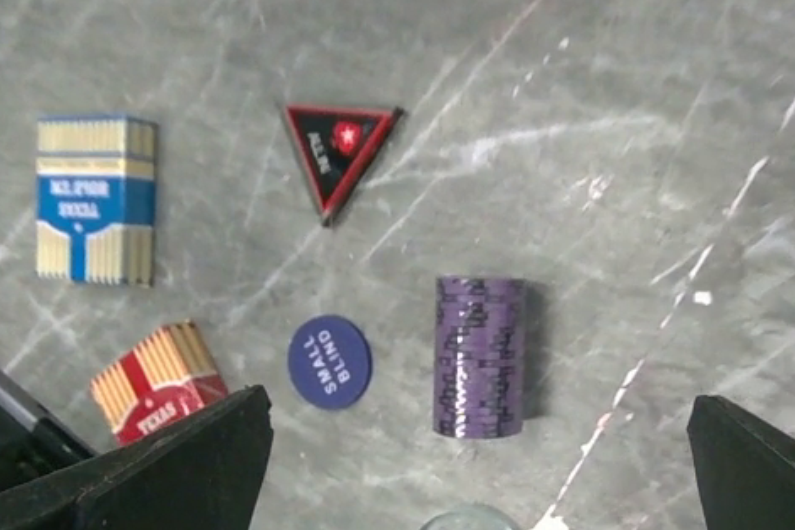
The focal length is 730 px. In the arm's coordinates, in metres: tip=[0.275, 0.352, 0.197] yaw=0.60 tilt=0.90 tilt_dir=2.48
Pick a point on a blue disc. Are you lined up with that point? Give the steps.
Blue disc: pixel (329, 355)
Spot straight below the gripper: (643, 346)
Error right in the picture ≈ -0.156 m
Error up in the picture ≈ -0.008 m
Picture right, in the arm's axes = (cos(yaw), sin(yaw)) = (cos(0.60), sin(0.60)) = (0.825, 0.565)
Picture up, in the arm's axes = (-sin(yaw), cos(yaw)) = (-0.565, 0.825)
Move = error right * picture right + error up * picture up = -0.156 * (0.825, 0.565) + (-0.008) * (-0.565, 0.825) = (-0.124, -0.095) m
Goal = tip + move = (0.275, 0.352) + (-0.124, -0.095) = (0.151, 0.257) m
Length of the move = sqrt((-0.124)^2 + (-0.095)^2) = 0.156 m
Lined up (within 0.02 m)? 0.156 >= 0.02, so no
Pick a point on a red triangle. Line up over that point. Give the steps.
Red triangle: pixel (340, 132)
Spot straight below the gripper: (643, 346)
Error right in the picture ≈ -0.146 m
Error up in the picture ≈ 0.101 m
Picture right, in the arm's axes = (cos(yaw), sin(yaw)) = (cos(0.60), sin(0.60)) = (0.825, 0.565)
Picture up, in the arm's axes = (-sin(yaw), cos(yaw)) = (-0.565, 0.825)
Move = error right * picture right + error up * picture up = -0.146 * (0.825, 0.565) + 0.101 * (-0.565, 0.825) = (-0.178, 0.001) m
Goal = tip + move = (0.275, 0.352) + (-0.178, 0.001) = (0.097, 0.353) m
Length of the move = sqrt((-0.178)^2 + 0.001^2) = 0.178 m
Lined up already (within 0.02 m)? 0.178 >= 0.02, so no
